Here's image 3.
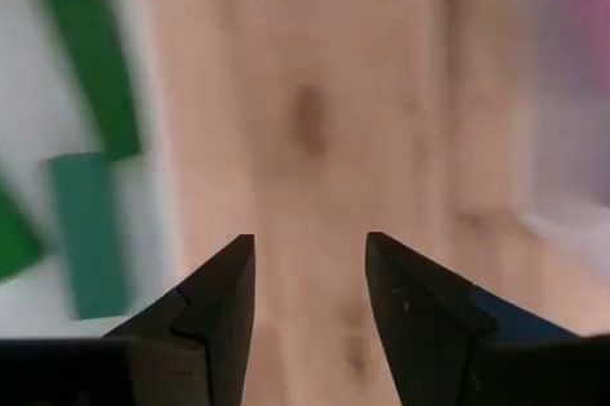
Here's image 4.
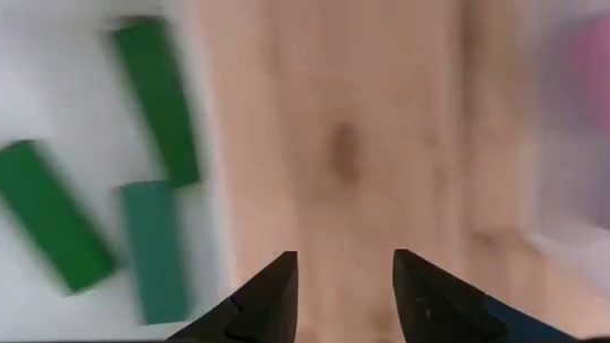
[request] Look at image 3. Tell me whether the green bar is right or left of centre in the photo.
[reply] left
